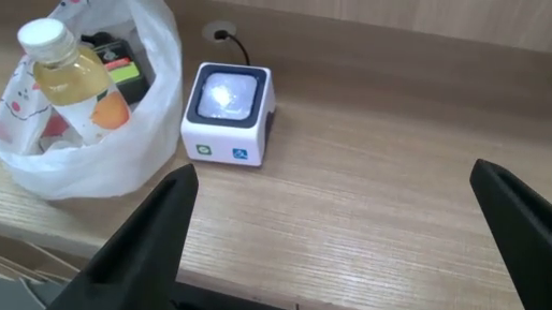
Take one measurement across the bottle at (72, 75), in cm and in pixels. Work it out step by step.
Actual size ≈ 6.0 cm
Edge pixels: (45, 94), (98, 58)
Size in pixels = √((98 - 45)² + (94 - 58)²) = 64 px
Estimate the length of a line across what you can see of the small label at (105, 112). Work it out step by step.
Actual size ≈ 6.0 cm
Edge pixels: (72, 125), (127, 104)
Size in pixels = √((127 - 72)² + (125 - 104)²) = 59 px
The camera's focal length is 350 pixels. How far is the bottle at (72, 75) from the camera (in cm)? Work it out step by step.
Depth = focal length · actual size / size in pixels = 350 · 6.0 / 64 = 32.8 cm
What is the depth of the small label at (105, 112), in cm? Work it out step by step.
Depth = focal length · actual size / size in pixels = 350 · 6.0 / 59 = 35.6 cm
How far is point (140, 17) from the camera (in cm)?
47.0
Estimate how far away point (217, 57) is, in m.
0.58
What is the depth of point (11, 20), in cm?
58.2
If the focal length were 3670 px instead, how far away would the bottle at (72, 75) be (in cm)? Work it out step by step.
Depth = focal length · actual size / size in pixels = 3670 · 6.0 / 64 = 344.1 cm
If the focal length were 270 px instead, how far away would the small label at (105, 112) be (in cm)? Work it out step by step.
Depth = focal length · actual size / size in pixels = 270 · 6.0 / 59 = 27.5 cm
